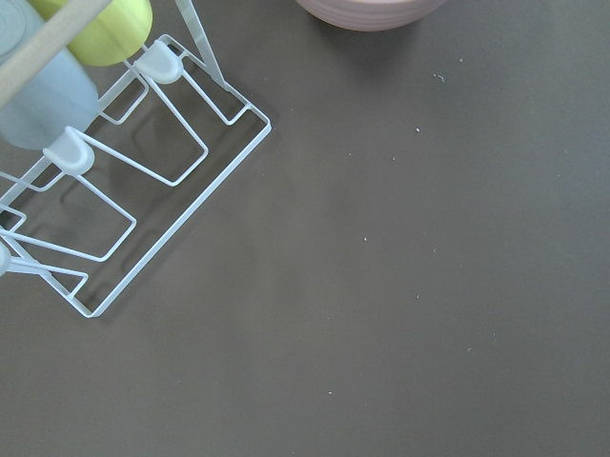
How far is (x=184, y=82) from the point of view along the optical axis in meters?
0.407

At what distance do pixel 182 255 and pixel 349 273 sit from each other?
0.145 m

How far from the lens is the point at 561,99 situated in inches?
15.86

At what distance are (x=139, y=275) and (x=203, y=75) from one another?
190 millimetres

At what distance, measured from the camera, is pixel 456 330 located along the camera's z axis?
0.373 m

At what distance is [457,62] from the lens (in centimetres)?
40.9

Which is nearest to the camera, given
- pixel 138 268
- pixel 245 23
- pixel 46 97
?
pixel 46 97

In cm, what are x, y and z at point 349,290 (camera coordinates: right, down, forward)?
(3.7, 5.1, 37.9)

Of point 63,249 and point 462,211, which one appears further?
point 462,211

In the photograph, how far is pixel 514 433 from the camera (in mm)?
361

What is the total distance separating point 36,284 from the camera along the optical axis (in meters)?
0.381

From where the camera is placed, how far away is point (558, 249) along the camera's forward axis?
38.3cm

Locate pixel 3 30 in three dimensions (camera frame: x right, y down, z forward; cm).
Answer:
(-16.5, -11.0, 24.0)

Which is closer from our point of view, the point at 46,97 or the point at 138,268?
the point at 46,97

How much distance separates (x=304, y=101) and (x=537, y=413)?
33.2cm

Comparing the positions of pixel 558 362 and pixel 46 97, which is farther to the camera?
pixel 558 362

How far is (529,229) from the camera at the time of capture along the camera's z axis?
1.265 feet

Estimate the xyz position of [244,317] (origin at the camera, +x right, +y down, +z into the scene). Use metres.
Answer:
(-0.052, 0.073, 0.376)

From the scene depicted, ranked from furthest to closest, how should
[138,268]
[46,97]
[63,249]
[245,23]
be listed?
[245,23], [138,268], [63,249], [46,97]

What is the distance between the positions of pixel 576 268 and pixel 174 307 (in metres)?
0.345

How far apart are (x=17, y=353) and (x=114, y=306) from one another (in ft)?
0.295

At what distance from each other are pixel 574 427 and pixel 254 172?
0.342m

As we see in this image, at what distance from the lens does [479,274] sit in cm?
38.0
